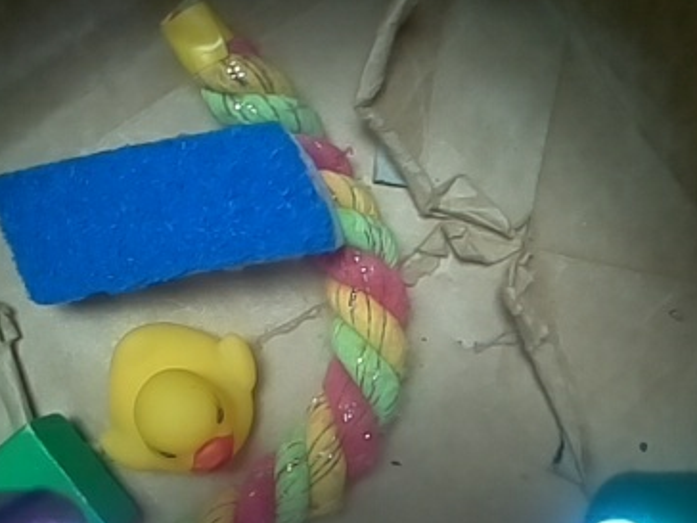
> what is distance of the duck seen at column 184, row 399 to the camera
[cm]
12.1
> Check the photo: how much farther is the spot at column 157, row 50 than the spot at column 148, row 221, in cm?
2.8
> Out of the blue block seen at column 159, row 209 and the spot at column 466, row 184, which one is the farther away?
spot at column 466, row 184
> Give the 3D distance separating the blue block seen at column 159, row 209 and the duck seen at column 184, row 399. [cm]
3.7
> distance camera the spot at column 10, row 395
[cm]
14.1
